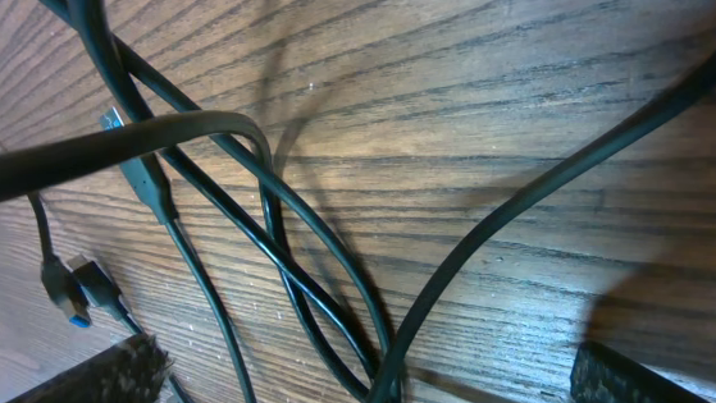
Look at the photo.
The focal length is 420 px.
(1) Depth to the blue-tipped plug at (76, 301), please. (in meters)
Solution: 0.22 m
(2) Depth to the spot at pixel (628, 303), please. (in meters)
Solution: 0.09 m
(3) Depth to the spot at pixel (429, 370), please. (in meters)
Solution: 0.13 m
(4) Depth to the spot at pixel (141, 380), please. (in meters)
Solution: 0.08 m
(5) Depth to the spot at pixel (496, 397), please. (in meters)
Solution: 0.12 m
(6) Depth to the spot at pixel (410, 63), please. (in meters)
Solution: 0.10 m
